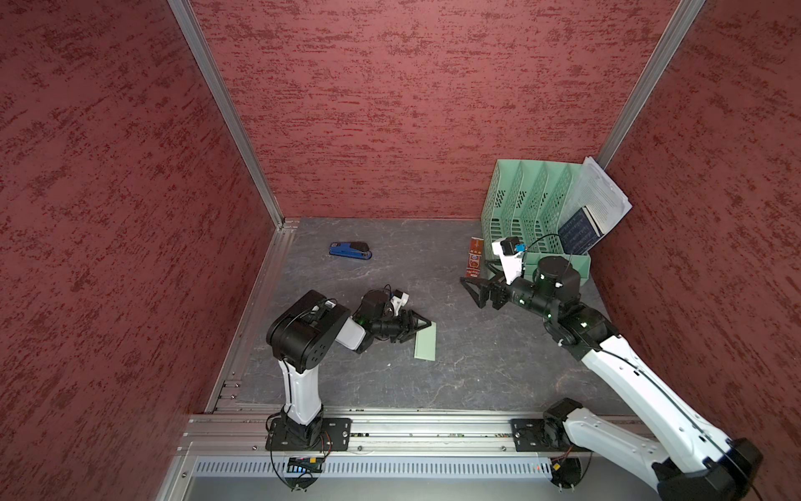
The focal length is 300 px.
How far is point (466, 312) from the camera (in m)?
0.97
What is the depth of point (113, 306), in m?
0.57
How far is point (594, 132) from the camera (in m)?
0.98
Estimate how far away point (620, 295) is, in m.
0.96
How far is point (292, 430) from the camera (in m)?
0.65
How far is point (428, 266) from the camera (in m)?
1.09
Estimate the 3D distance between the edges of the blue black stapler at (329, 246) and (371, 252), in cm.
15.4
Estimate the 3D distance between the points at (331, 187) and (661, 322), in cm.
112.2
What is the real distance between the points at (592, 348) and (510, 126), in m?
0.72
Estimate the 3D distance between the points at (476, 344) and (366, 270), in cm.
44.4
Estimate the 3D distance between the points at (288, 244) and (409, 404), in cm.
73.8
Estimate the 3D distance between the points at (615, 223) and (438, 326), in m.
0.63
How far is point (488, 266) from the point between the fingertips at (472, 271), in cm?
4.9
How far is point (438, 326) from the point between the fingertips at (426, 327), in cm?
5.0
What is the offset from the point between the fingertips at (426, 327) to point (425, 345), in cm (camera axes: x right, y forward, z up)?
-0.5, -2.4, -4.9
